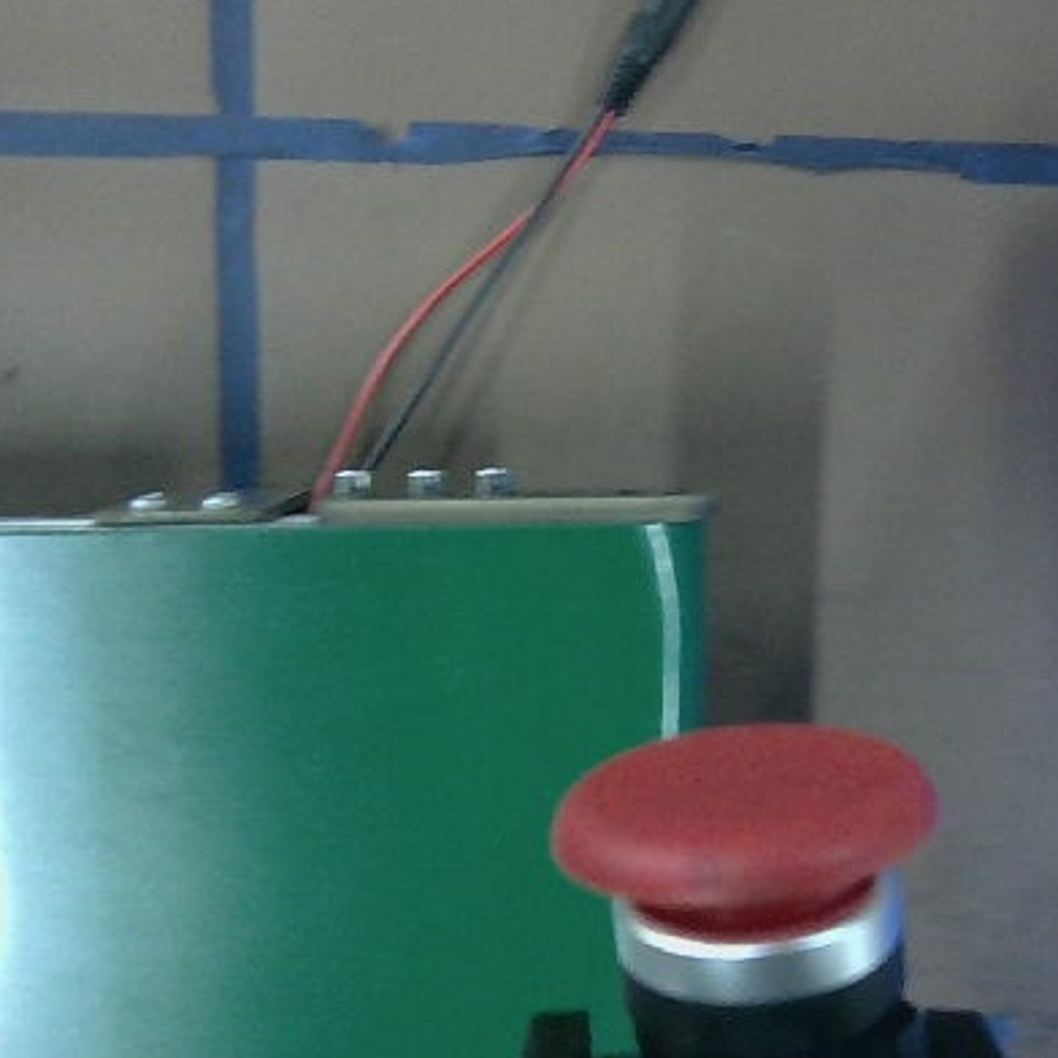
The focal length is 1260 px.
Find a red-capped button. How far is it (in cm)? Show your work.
Pixel: (756, 829)
Edges: (553, 832), (929, 832)
Span in pixels = 929 - 553 = 376 px
Actual span: about 4.3 cm
Depth = focal length * actual span / span in pixels = 1260 * 4.3 / 376 = 14.4 cm
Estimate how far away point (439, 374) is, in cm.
32.0
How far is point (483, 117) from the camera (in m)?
0.31
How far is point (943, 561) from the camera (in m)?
0.34
